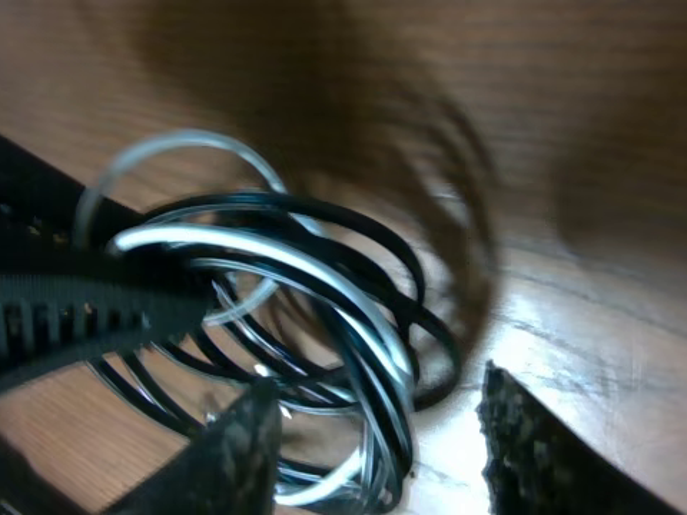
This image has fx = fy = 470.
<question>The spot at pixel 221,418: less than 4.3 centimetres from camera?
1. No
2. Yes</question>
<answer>1. No</answer>
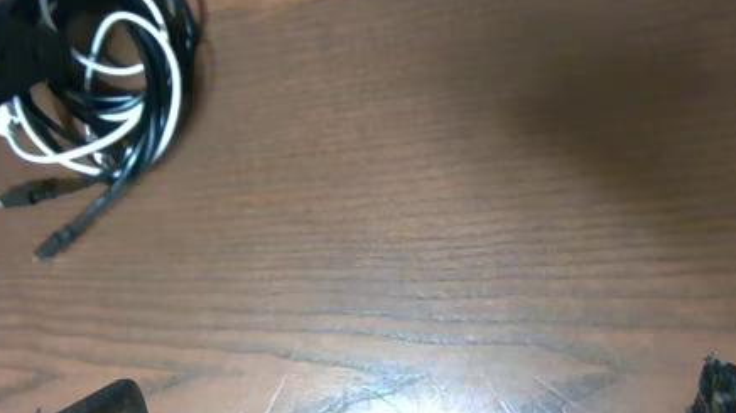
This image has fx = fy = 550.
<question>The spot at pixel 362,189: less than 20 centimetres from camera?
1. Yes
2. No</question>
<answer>2. No</answer>
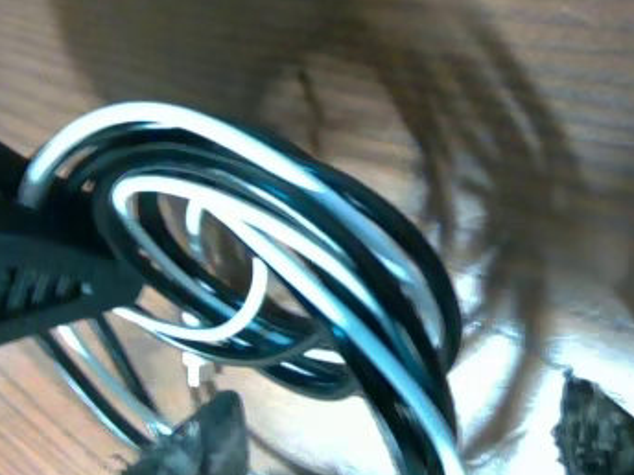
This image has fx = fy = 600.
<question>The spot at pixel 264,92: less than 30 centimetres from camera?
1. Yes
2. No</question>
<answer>1. Yes</answer>
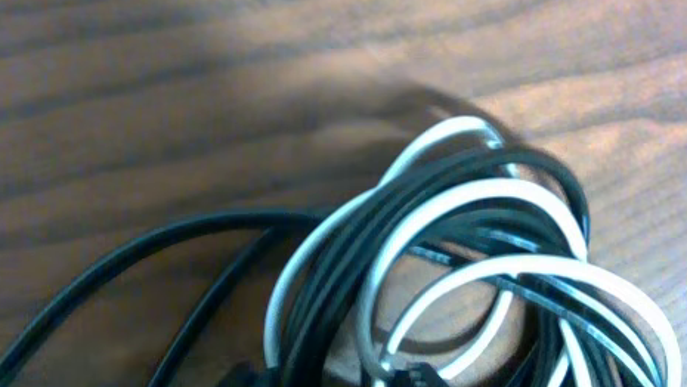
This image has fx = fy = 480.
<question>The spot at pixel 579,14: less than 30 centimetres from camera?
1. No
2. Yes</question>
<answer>2. Yes</answer>
